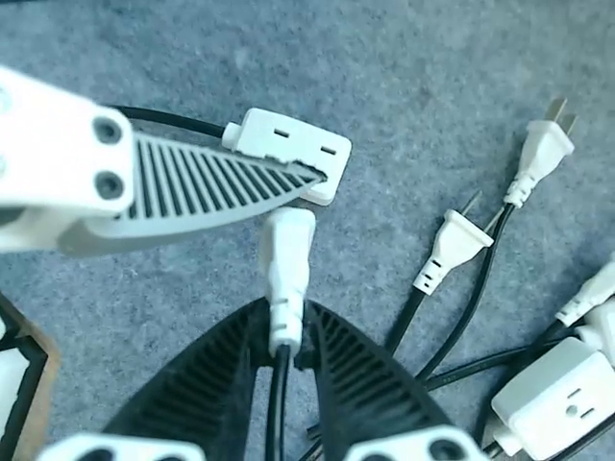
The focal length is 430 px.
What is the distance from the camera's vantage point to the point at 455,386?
197 mm

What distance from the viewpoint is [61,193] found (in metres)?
0.072

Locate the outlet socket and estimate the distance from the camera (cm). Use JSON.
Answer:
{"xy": [287, 149], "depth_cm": 18.7}

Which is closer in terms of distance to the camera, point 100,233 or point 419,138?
point 100,233

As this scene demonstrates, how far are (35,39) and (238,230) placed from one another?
5.38 inches

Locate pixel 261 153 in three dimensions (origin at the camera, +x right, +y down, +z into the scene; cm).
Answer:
(-2.4, -3.3, 18.6)

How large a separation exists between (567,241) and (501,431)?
9.2cm

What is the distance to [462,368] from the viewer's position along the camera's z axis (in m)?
0.196

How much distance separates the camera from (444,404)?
197mm

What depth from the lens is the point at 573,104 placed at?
0.702ft

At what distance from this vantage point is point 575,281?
0.668ft

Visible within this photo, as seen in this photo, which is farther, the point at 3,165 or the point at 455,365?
the point at 455,365

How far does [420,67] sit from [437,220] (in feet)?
0.249

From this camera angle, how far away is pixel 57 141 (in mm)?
75

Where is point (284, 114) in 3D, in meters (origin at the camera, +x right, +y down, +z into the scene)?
(-0.016, -0.056, 0.209)

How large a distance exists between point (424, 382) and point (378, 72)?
0.485 feet

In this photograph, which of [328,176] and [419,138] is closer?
[328,176]

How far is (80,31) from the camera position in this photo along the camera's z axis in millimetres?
210
